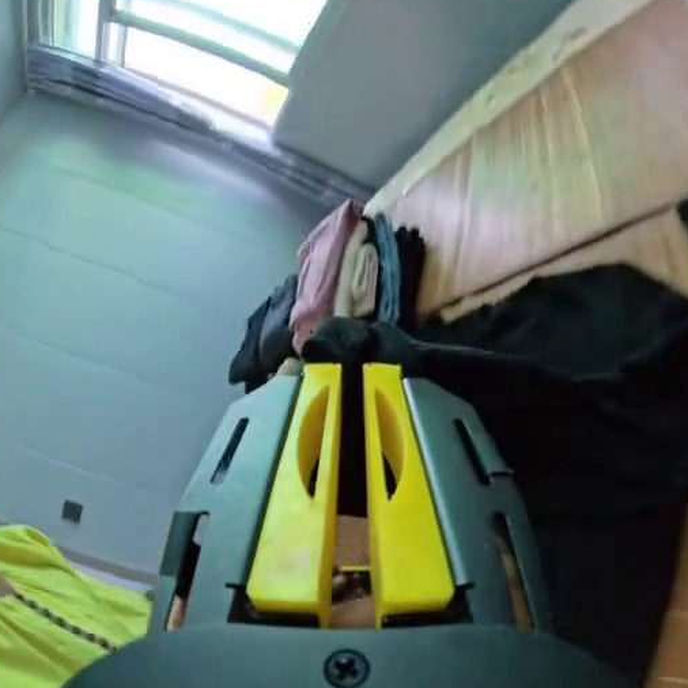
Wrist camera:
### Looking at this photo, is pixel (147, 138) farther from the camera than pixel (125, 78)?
yes

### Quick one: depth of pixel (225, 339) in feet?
6.5 feet

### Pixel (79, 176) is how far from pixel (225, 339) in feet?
4.5 feet

